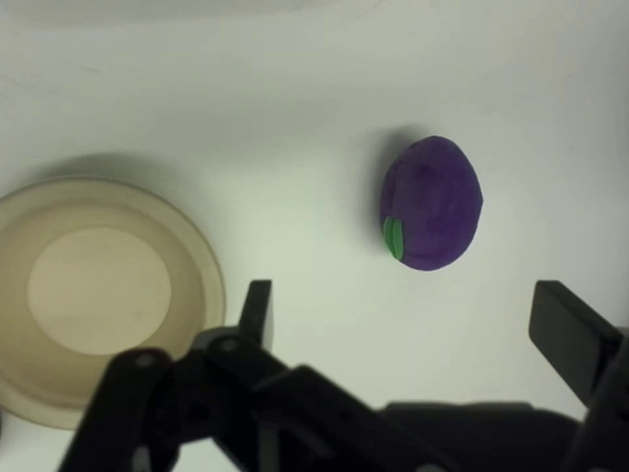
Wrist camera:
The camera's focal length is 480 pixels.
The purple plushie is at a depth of 30.9 centimetres.
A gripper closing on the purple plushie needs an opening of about 6.5 centimetres.
